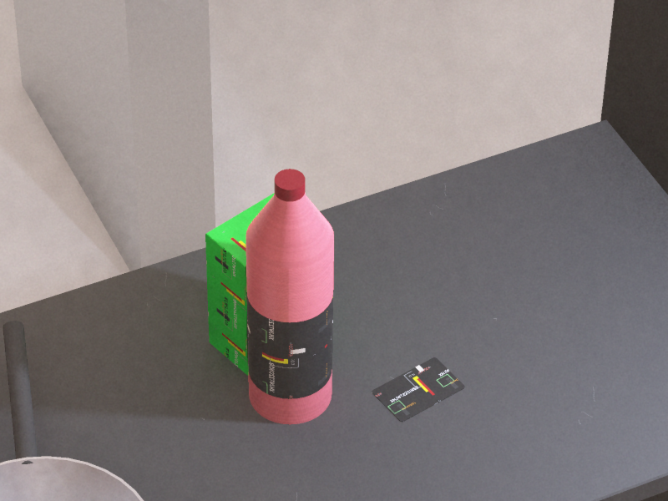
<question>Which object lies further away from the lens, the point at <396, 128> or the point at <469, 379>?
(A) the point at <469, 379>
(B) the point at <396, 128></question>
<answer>B</answer>
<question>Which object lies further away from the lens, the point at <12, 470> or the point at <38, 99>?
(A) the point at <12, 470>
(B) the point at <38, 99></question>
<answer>B</answer>
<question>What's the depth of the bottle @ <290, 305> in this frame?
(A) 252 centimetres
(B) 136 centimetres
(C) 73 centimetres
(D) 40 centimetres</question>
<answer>A</answer>
